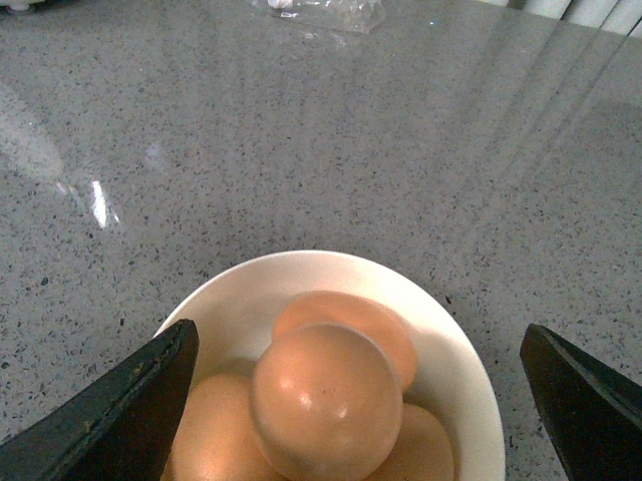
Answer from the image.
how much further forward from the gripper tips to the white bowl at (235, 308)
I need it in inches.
It's 1.7 inches.
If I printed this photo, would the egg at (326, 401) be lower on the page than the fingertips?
Yes.
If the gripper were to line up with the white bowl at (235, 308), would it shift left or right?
Should be left.
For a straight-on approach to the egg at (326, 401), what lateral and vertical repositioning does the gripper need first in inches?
Adjust 0.3 inches to the left and 0.3 inches down.
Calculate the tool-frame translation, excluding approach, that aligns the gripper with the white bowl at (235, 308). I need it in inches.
The alignment correction needed for the white bowl at (235, 308) in the gripper's frame is 1.6 inches to the left and 1.0 inches down.
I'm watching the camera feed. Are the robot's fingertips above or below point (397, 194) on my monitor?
In the shot, the robot's fingertips are below point (397, 194).
